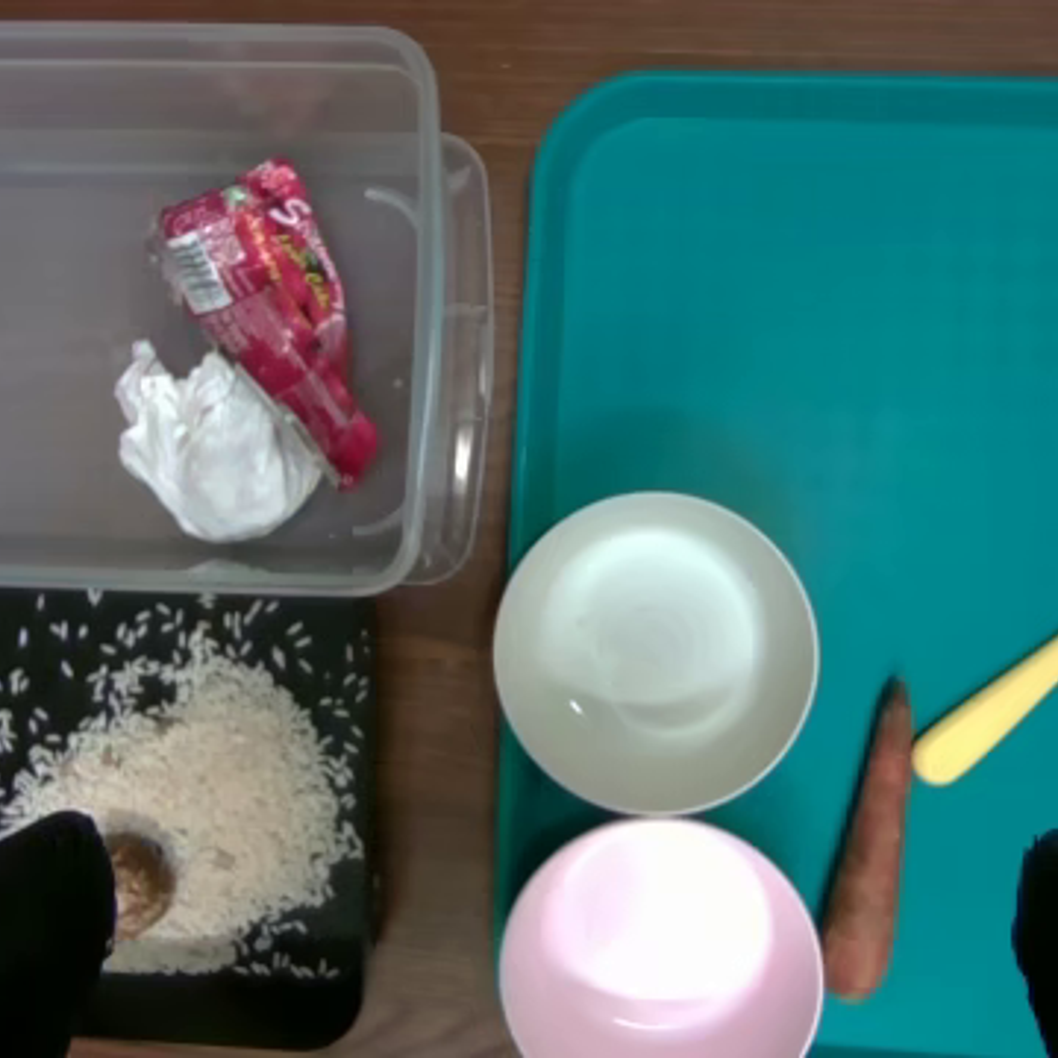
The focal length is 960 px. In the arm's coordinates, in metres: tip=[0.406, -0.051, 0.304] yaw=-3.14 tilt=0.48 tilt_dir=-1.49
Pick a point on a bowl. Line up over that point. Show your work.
Bowl: pixel (659, 633)
Going straight down, the gripper lands at: (596, 631)
Error right in the image ≈ 0.026 m
Error up in the image ≈ -0.001 m
Image right, in the arm's axes = (cos(yaw), sin(yaw)) = (cos(-3.14), sin(-3.14)) = (-1.000, -0.002)
Image up, in the arm's axes = (-sin(yaw), cos(yaw)) = (0.002, -1.000)
Move = error right × image right + error up × image up = 0.026 × (-1.000, -0.002) + (-0.001) × (0.002, -1.000) = (-0.026, 0.001) m
Goal = tip + move = (0.406, -0.051) + (-0.026, 0.001) = (0.380, -0.050) m
Length of the move = √((-0.026)² + 0.001²) = 0.026 m
Lined up before the move (within 0.02 m)? 0.026 ≥ 0.02, so no
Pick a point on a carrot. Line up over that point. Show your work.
Carrot: pixel (862, 912)
Going straight down, the gripper lands at: (596, 631)
Error right in the image ≈ 0.106 m
Error up in the image ≈ -0.108 m
Image right, in the arm's axes = (cos(yaw), sin(yaw)) = (cos(-3.14), sin(-3.14)) = (-1.000, -0.002)
Image up, in the arm's axes = (-sin(yaw), cos(yaw)) = (0.002, -1.000)
Move = error right × image right + error up × image up = 0.106 × (-1.000, -0.002) + (-0.108) × (0.002, -1.000) = (-0.106, 0.108) m
Goal = tip + move = (0.406, -0.051) + (-0.106, 0.108) = (0.300, 0.057) m
Length of the move = √((-0.106)² + 0.108²) = 0.151 m
Lined up before the move (within 0.02 m)? 0.151 ≥ 0.02, so no
